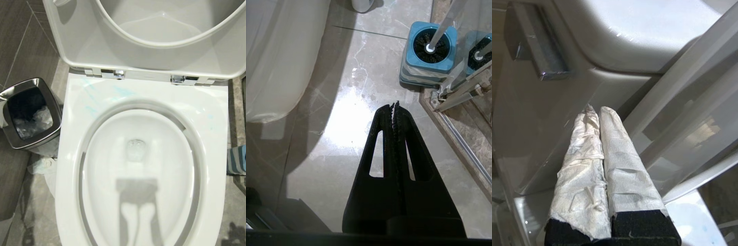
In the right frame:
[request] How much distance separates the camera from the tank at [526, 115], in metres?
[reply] 0.292 m.
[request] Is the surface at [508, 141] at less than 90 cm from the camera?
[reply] Yes.
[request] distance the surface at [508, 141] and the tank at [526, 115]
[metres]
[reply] 0.104 m.
